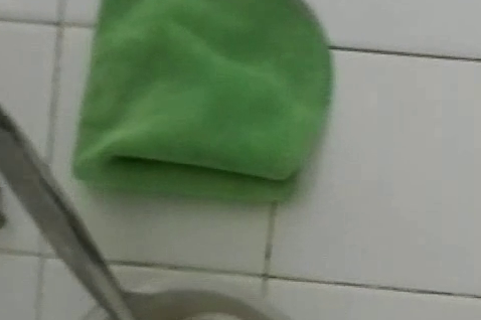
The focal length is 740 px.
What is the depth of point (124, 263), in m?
0.36
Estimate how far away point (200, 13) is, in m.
0.34
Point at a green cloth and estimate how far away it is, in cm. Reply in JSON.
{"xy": [208, 86], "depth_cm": 32.9}
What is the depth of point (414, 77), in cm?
34.8
